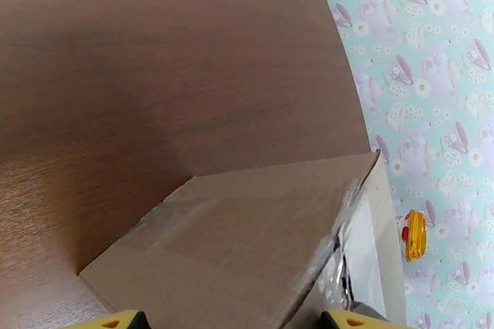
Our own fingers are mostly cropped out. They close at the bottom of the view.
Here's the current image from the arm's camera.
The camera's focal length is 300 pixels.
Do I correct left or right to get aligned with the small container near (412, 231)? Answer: right
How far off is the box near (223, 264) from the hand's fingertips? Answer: 1.2 inches
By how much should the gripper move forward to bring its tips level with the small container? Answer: 10.7 inches
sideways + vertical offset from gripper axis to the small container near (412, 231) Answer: right by 11.8 inches and down by 7.6 inches
